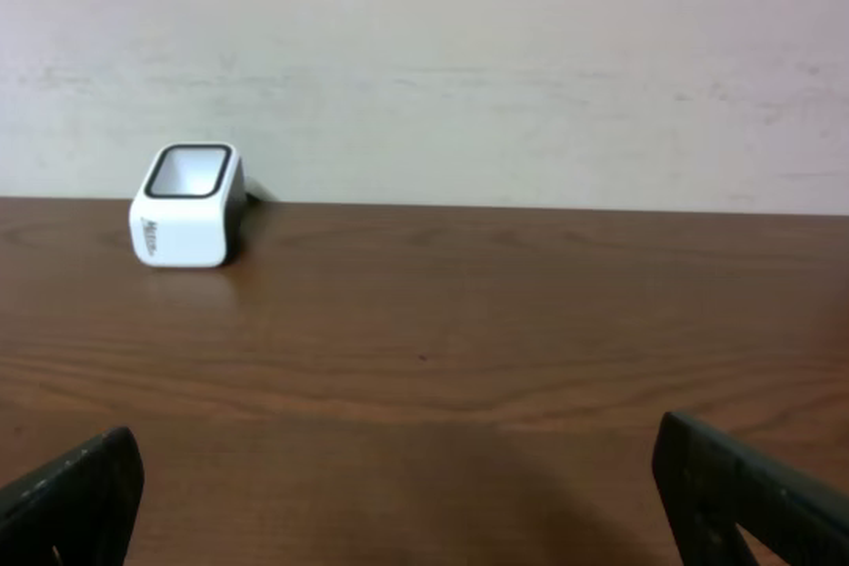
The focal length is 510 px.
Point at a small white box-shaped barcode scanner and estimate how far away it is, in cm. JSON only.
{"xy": [187, 206], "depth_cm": 46.1}
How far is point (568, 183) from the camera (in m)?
0.597
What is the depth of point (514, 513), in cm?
26.9
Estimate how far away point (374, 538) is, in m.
0.257
